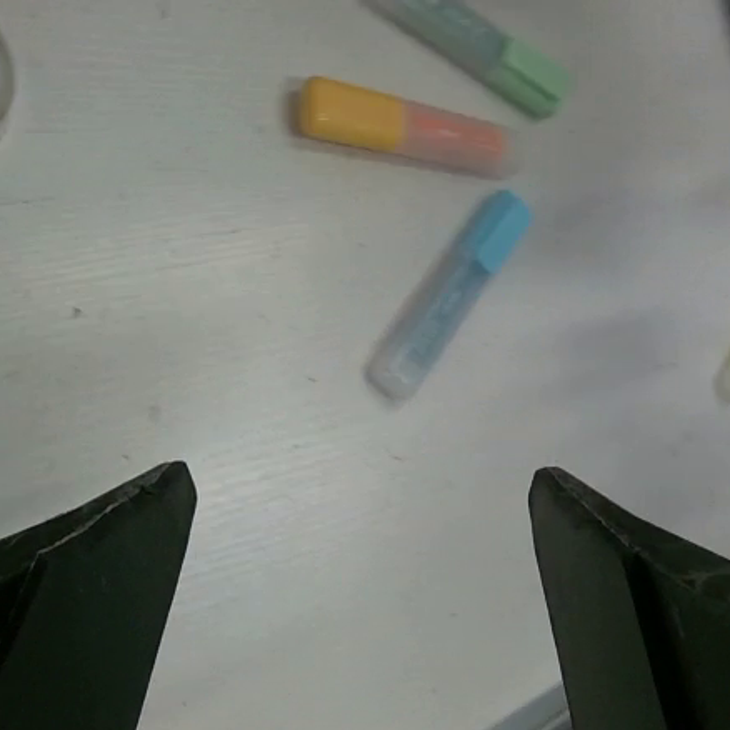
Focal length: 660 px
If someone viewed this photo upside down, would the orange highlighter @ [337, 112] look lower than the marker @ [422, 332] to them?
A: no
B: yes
B

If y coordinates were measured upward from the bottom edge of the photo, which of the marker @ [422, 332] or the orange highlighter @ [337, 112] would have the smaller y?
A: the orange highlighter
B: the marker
B

